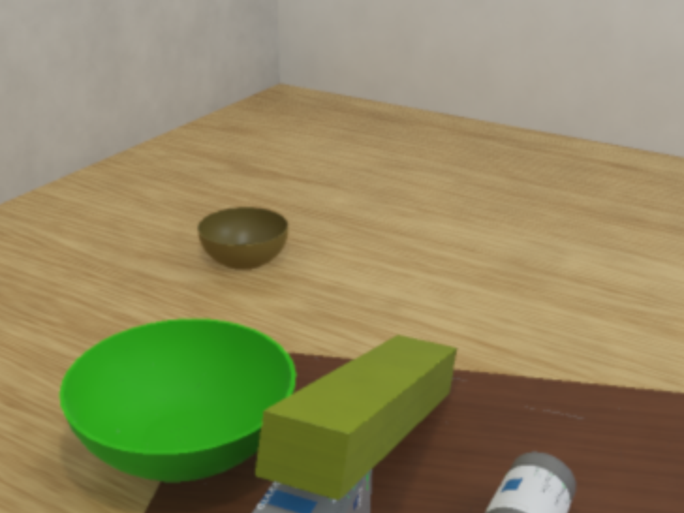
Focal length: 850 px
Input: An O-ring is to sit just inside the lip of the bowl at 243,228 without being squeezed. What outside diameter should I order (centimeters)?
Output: 8.7
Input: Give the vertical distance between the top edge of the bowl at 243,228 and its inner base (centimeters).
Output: 3.4
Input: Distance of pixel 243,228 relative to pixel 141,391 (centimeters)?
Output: 29.1
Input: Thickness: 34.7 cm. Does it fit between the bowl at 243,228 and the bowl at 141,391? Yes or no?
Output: no
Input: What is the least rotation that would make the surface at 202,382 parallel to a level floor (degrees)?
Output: 41
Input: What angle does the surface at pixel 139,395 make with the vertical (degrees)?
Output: 49
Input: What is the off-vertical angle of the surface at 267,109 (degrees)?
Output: 90
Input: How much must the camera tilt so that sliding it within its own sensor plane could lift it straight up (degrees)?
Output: 27
